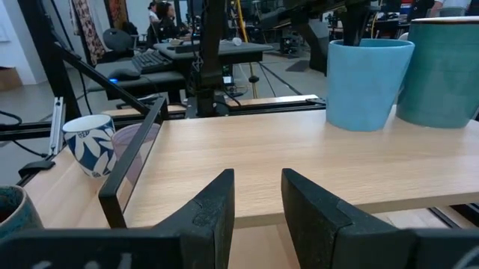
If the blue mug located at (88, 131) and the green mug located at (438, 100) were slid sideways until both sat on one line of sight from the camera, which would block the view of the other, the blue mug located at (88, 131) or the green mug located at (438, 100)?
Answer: the green mug
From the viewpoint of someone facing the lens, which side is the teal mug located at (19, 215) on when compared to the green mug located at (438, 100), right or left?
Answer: right
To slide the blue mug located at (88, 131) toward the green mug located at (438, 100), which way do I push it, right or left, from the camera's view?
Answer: right
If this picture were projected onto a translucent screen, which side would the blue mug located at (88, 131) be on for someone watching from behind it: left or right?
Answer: right
